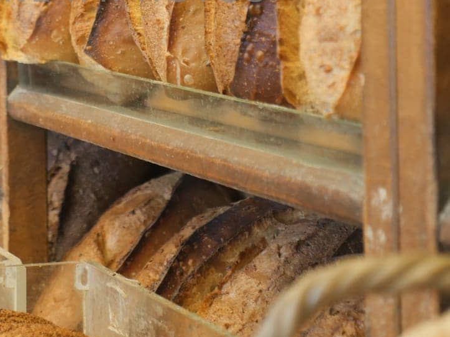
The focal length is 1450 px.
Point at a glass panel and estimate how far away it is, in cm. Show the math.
Position in the image: (201, 111)
Edge pixels: (20, 72), (360, 146)
Span in the image = √((360 - 20)² + (146 - 72)²) = 348 px
Actual span ≈ 37.2 cm
Distance from the camera = focal length × actual span / span in the image = 1450 × 37.2 / 348 = 155.0 cm
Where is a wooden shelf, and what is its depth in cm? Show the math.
Position in the image: (201, 136)
Edge pixels: (13, 88), (360, 177)
Span in the image = √((360 - 13)² + (177 - 88)²) = 358 px
Actual span ≈ 37.8 cm
Distance from the camera = focal length × actual span / span in the image = 1450 × 37.8 / 358 = 153.1 cm
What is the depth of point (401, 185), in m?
1.310
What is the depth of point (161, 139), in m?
1.601
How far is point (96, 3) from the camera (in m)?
1.757
